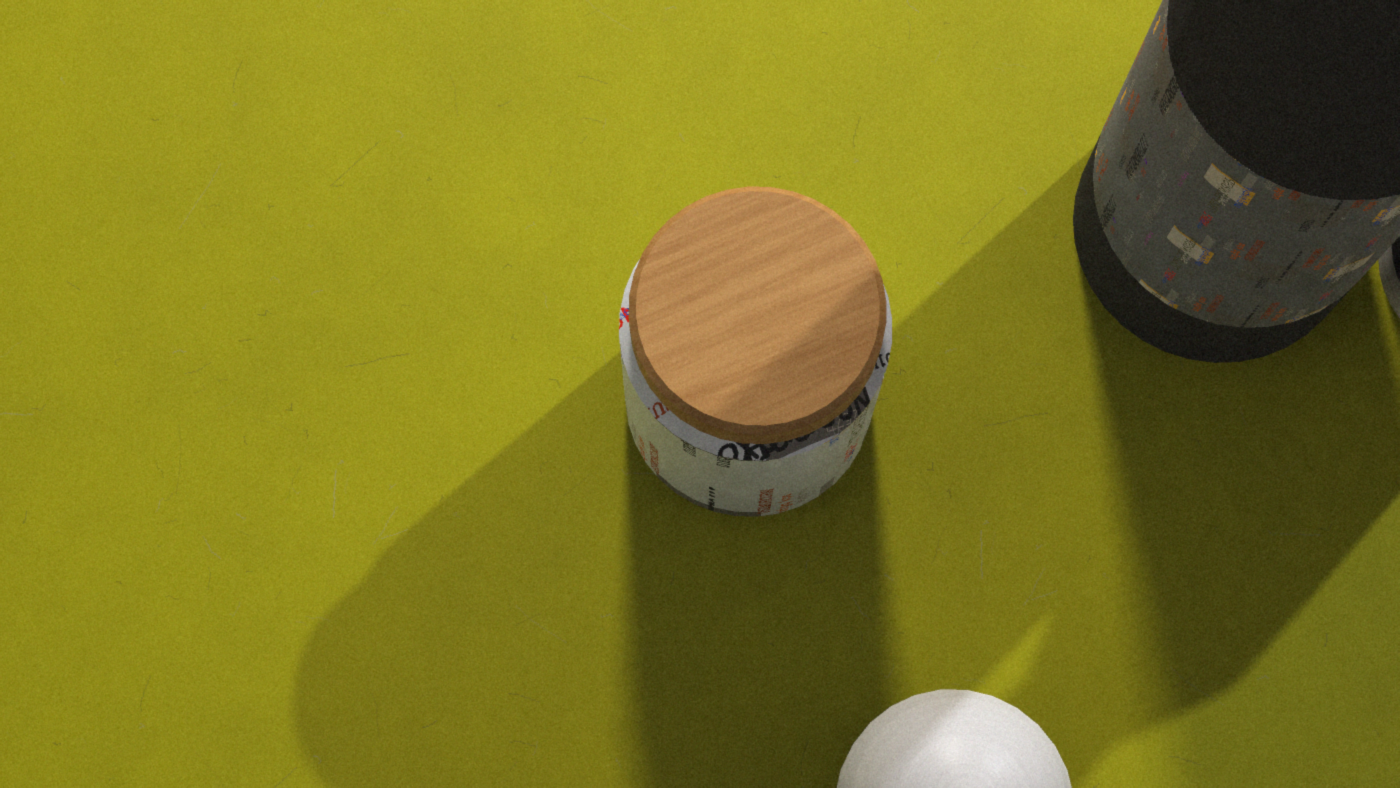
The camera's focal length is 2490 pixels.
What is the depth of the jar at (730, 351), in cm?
67.8
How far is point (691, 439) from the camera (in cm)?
67.0
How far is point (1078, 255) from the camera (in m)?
0.769
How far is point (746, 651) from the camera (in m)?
0.739
